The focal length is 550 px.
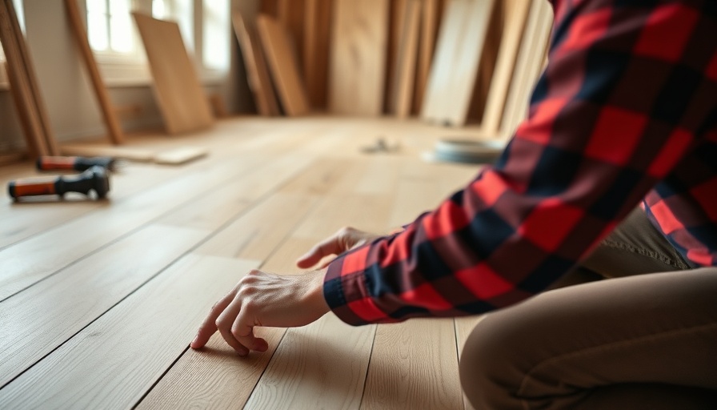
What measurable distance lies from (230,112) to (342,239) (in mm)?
4458

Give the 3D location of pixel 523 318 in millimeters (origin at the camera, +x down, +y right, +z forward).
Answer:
(149, 218, 727)

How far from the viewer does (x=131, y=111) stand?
11.6 ft

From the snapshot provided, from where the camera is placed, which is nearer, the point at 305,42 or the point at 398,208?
the point at 398,208

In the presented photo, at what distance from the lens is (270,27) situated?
5012mm

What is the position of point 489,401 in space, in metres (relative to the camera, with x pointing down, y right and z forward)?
(0.26, 0.17, 0.73)

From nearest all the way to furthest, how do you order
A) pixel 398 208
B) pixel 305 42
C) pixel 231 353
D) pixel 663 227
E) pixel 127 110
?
pixel 663 227
pixel 231 353
pixel 398 208
pixel 127 110
pixel 305 42

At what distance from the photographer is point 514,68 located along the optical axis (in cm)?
428

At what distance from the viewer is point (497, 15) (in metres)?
5.22

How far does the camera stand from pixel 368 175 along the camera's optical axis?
8.34 ft

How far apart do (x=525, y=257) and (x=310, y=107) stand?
5.48 meters

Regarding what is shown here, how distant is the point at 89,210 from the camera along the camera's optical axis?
1763 millimetres

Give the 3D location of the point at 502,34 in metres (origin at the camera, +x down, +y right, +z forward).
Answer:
(-1.60, 1.35, 5.16)

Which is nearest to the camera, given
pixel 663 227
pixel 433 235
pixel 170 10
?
pixel 433 235

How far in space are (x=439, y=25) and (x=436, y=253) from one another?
5284 mm

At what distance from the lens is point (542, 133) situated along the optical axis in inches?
20.2

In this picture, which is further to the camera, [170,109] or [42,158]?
[170,109]

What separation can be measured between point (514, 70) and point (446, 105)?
0.82m

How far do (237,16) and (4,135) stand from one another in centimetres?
284

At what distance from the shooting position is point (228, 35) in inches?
195

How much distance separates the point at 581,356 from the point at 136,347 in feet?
2.32

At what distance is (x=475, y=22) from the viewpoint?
4.80 metres

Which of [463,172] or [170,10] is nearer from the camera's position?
[463,172]
